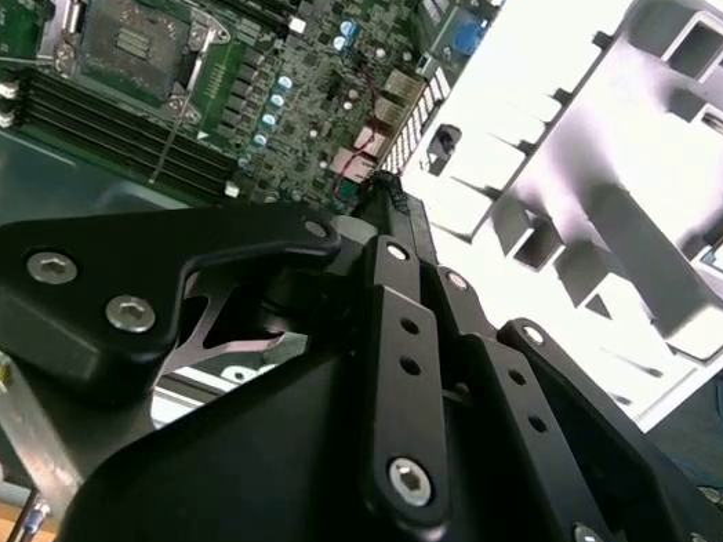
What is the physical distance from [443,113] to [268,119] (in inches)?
6.87

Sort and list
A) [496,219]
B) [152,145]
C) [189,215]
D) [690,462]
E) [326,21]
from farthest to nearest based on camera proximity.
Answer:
[690,462], [496,219], [152,145], [326,21], [189,215]

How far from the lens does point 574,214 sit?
397 mm

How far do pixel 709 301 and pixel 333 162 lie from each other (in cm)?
21.4

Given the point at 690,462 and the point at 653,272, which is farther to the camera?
the point at 690,462

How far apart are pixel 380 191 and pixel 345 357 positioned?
0.077 metres

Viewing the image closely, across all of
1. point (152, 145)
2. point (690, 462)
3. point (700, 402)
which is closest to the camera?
point (152, 145)

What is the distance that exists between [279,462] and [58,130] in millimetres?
357

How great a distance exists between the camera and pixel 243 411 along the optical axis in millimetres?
73

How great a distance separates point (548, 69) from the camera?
1.132 feet

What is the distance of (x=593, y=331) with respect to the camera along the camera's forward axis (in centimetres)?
46.4

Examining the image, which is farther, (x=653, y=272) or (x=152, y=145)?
(x=152, y=145)

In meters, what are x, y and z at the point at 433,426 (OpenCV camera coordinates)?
(0.010, 0.021, 0.076)

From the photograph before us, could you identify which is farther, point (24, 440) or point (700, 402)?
point (700, 402)

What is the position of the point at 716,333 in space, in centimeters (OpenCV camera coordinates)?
(17.7, 3.1, 27.4)

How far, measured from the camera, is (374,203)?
0.511ft

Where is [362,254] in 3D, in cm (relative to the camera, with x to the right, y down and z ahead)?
(0.0, -0.4, 12.5)

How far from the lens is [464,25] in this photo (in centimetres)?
20.7

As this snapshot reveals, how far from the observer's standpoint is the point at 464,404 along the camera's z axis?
0.316ft

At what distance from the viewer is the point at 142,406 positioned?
0.253ft

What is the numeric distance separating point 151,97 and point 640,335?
423mm

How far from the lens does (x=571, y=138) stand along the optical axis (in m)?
0.364
